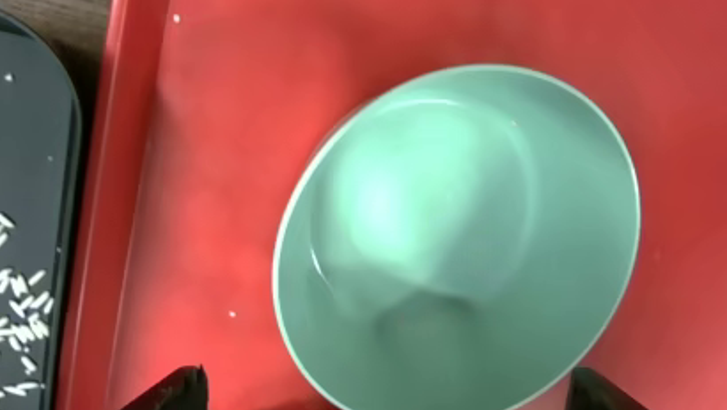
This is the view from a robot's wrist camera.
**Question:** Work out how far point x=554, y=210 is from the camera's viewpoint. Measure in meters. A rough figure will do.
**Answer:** ~0.21 m.

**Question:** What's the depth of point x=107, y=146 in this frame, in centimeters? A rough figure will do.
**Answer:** ~17 cm.

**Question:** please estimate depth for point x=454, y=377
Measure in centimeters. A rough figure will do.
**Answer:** ~21 cm.

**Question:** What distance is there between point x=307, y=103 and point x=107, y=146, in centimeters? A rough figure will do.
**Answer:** ~6 cm.

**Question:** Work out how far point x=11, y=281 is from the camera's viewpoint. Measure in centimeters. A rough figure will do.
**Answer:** ~19 cm.

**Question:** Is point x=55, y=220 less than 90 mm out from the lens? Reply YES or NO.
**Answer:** NO.

